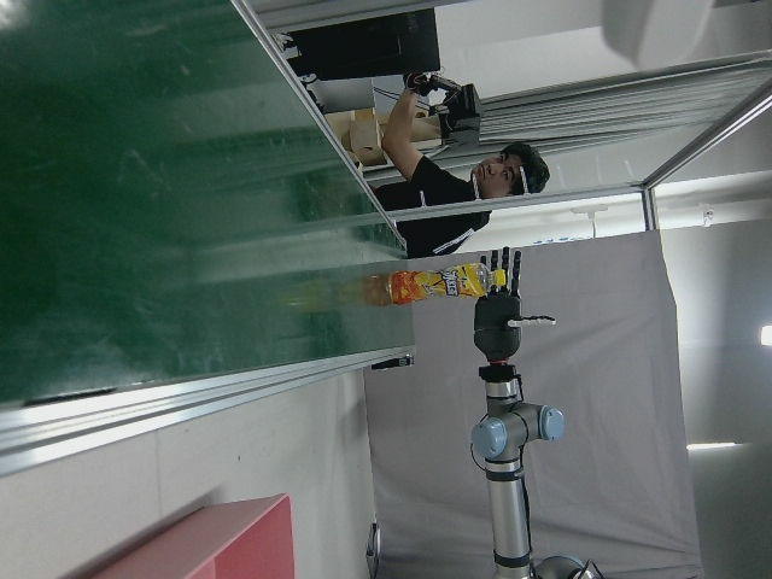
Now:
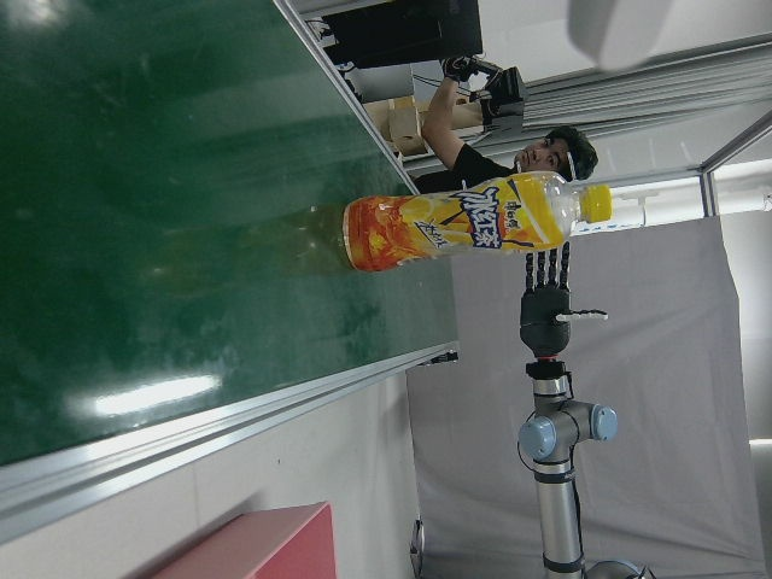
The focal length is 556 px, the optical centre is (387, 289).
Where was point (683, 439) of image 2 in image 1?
[626, 440]
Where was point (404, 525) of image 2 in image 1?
[361, 527]
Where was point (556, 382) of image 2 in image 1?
[507, 385]
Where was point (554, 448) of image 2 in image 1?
[504, 447]
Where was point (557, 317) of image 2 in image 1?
[509, 323]
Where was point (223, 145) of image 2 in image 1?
[201, 153]
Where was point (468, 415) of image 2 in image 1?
[424, 419]
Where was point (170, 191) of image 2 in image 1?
[157, 192]
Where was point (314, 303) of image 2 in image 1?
[278, 298]
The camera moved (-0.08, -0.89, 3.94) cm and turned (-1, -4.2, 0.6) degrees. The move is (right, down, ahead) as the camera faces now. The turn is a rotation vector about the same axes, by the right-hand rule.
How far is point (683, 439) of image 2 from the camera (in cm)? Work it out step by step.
In image 1: (626, 440)
Lens distortion: small
With the camera's turn undone = (626, 440) rotated by (1, 4.2, -0.6) degrees = (676, 432)
Disparity in x = 676 - 683 = -7 px, too small to triangulate
Depth ≈ 153.5 cm
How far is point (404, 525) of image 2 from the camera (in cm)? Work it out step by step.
In image 1: (361, 527)
Lens distortion: small
With the camera's turn undone = (361, 527) rotated by (1, 4.2, -0.6) degrees = (404, 516)
Disparity in y = 516 - 525 = -9 px, too small to triangulate
Depth ≈ 148.7 cm
